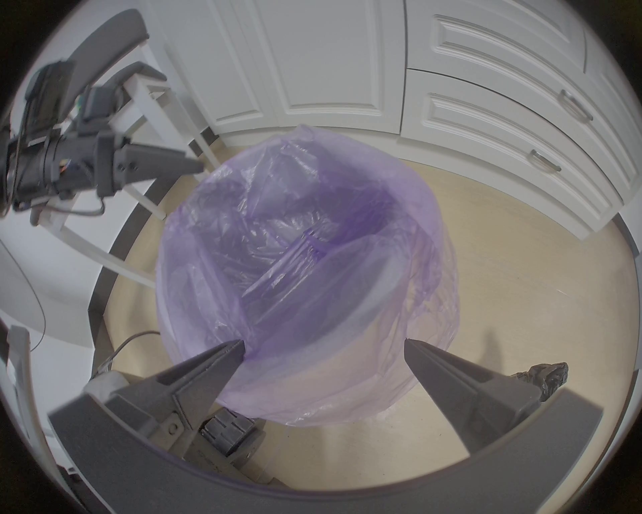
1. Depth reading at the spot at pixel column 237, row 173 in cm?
about 18.1cm
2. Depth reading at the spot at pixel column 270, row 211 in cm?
about 20.5cm
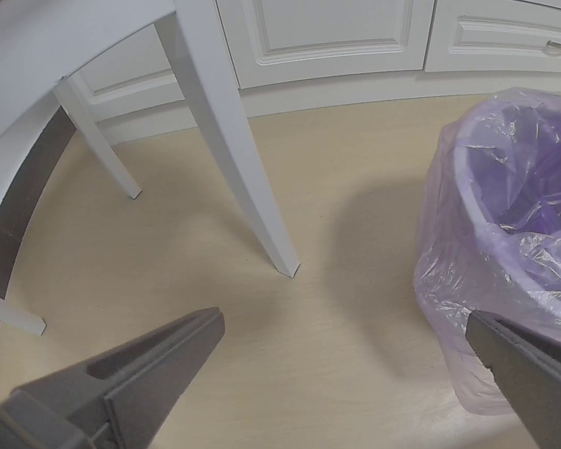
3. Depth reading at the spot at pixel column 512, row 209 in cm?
about 20.8cm
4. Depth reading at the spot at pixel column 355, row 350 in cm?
about 32.6cm
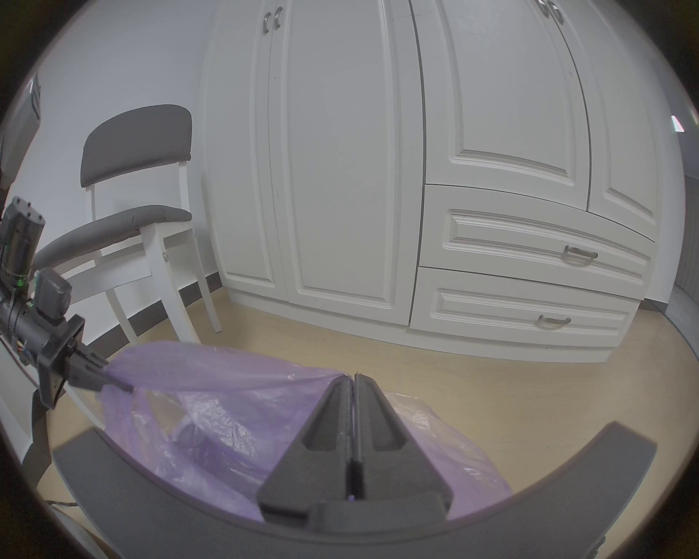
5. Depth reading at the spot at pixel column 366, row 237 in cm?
about 44.8cm
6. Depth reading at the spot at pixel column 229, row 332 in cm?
about 60.7cm
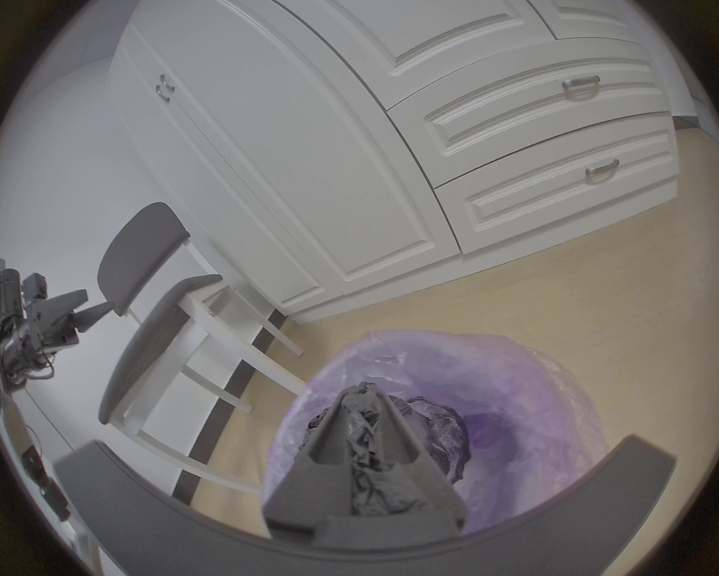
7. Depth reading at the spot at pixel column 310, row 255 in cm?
about 59.3cm
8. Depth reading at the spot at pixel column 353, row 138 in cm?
about 34.0cm
